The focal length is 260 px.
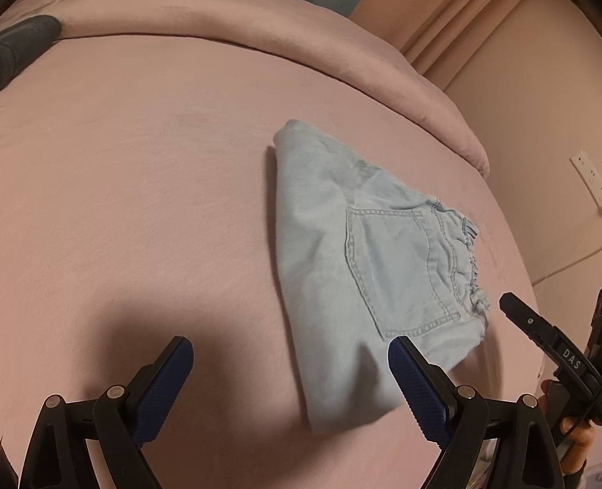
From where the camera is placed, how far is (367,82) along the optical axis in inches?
16.65

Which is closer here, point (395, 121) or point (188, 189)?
point (188, 189)

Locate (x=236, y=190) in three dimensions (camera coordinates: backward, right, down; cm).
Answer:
(-19.4, -5.0, -4.2)

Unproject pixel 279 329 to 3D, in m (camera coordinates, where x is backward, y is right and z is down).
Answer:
(-0.155, -0.013, 0.053)

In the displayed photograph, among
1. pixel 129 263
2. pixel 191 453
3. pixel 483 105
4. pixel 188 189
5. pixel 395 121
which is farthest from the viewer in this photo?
pixel 483 105

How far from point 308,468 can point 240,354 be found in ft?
0.281

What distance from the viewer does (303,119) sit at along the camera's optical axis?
0.937 feet

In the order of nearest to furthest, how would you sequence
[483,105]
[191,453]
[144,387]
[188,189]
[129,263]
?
[144,387], [191,453], [129,263], [188,189], [483,105]

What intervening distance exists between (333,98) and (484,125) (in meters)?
1.131

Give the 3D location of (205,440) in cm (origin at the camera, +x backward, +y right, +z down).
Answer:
(-10.0, -5.0, 10.3)

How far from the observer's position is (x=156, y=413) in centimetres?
6.6

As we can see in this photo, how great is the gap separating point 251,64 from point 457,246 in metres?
0.371

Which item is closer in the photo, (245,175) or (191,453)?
(191,453)

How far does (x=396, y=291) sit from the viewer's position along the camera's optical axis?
17.9cm

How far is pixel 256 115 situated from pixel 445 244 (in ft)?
0.775

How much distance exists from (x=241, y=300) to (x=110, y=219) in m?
0.107

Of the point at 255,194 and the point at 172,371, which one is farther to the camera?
the point at 255,194

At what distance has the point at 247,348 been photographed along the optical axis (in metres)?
0.140

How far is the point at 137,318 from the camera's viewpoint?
0.391 ft

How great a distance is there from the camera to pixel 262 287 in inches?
6.50

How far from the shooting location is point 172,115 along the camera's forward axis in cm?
20.6

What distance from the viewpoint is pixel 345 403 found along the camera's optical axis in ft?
0.407

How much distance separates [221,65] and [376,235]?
311 mm
